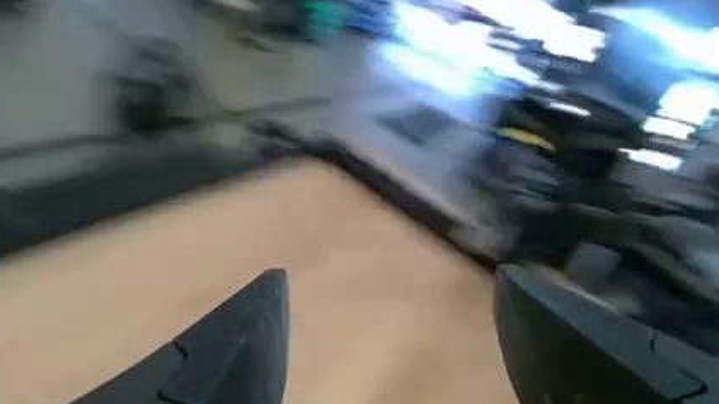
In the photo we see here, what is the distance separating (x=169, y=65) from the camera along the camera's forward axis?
1817mm

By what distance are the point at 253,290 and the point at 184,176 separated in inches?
23.89

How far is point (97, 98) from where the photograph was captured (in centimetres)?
246.2

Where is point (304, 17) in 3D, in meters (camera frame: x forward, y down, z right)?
(4.719, -1.596, -0.484)

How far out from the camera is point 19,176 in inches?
70.04

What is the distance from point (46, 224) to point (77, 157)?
5.741ft

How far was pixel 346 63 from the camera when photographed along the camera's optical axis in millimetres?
5039

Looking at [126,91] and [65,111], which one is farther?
[65,111]

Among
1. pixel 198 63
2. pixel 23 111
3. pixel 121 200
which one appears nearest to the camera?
pixel 121 200

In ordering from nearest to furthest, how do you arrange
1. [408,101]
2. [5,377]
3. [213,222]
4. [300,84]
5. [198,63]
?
[5,377] → [213,222] → [198,63] → [300,84] → [408,101]

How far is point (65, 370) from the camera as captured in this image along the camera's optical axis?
1.248 ft

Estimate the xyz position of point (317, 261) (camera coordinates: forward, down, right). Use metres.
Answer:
(0.657, 0.071, -0.051)

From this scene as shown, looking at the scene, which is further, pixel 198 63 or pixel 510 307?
pixel 198 63

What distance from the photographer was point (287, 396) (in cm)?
46.2

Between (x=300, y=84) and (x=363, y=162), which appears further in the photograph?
(x=300, y=84)

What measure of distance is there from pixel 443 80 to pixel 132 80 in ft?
10.721

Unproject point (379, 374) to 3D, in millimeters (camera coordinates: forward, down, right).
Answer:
(544, 168, 18)

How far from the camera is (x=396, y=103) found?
184.90 inches

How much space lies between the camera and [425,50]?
466.3 cm

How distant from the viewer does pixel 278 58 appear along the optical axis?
4192 mm

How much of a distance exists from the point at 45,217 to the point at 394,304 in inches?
15.23

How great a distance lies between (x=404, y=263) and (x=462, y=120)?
4137mm

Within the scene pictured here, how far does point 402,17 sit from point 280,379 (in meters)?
4.826
